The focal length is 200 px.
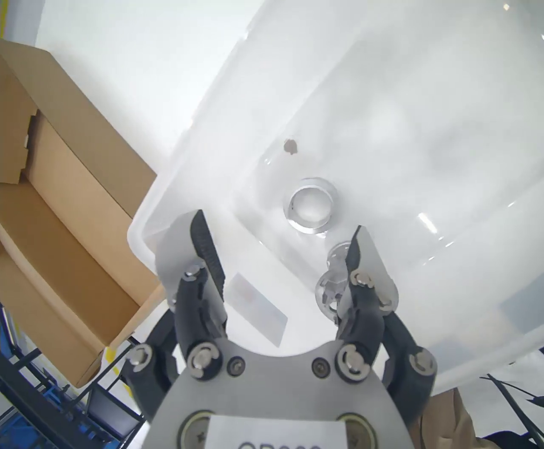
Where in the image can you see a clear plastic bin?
[426,106]

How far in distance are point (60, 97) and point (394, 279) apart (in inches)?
13.90

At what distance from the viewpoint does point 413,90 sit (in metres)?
0.13

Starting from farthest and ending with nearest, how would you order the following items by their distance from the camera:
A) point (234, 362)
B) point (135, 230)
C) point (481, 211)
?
point (481, 211) > point (135, 230) > point (234, 362)

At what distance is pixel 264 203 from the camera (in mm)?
187

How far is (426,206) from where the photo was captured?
0.502 feet

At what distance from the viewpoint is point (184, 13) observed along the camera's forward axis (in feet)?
0.49

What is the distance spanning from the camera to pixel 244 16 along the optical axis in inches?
5.55

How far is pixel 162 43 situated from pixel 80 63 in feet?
0.35

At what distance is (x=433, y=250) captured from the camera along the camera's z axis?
0.532 feet

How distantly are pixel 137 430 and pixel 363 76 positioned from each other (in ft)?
6.07

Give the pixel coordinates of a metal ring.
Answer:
[311, 207]

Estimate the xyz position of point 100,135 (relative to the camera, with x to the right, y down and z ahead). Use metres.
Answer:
(-0.157, -0.086, 0.184)

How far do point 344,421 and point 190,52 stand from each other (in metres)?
0.24

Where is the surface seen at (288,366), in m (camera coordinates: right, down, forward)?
(0.007, 0.041, 0.058)

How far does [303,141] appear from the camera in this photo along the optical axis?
161mm

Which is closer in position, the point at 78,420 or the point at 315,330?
the point at 315,330

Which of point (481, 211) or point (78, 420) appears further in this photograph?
point (78, 420)

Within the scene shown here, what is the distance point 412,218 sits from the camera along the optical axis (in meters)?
0.16
